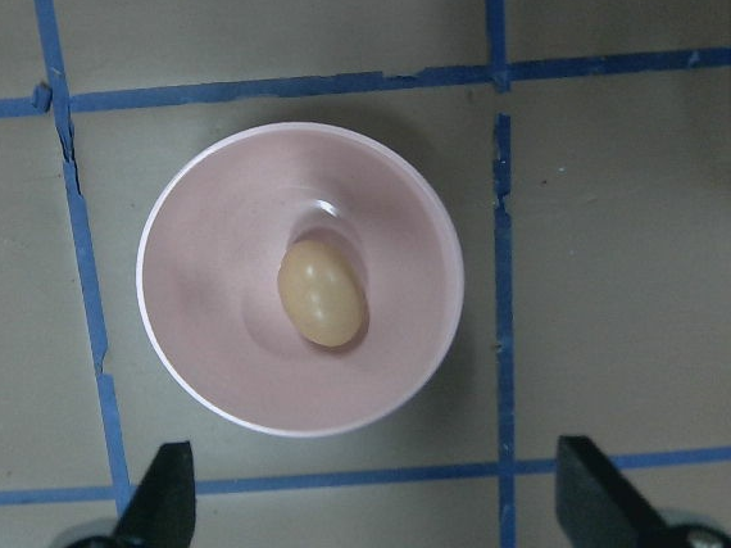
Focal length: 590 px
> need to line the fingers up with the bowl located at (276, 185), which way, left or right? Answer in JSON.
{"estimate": "left"}
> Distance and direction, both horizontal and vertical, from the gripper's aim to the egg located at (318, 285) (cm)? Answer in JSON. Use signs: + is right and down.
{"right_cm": -1.5, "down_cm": -1.9}
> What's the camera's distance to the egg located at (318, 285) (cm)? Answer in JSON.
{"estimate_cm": 30.7}
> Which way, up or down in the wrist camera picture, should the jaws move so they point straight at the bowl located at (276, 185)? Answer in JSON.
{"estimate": "up"}
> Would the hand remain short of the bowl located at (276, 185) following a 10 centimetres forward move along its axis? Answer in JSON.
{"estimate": true}
